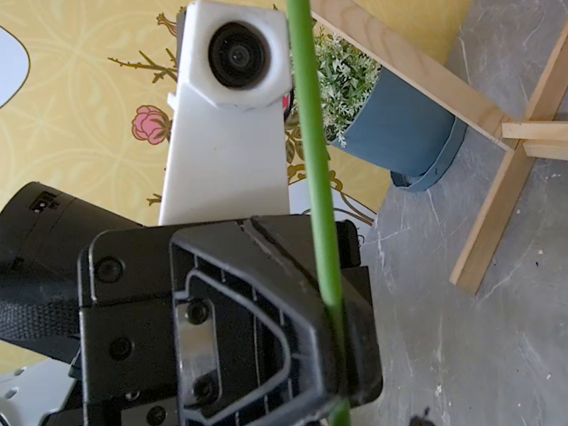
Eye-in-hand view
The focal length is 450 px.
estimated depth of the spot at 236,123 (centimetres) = 16.7
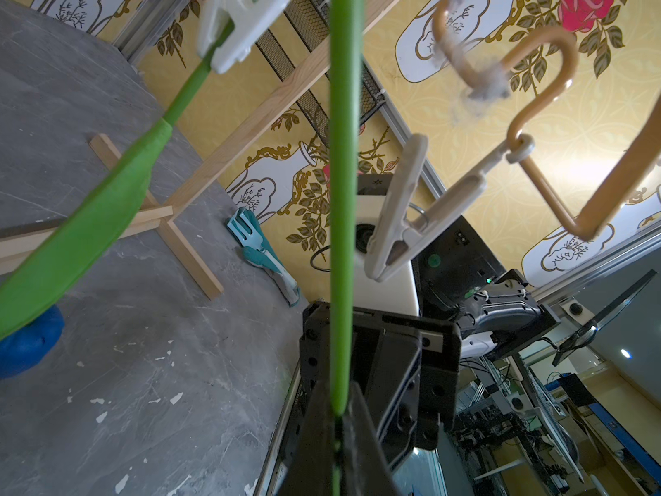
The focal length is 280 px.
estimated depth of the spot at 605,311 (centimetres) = 53.3
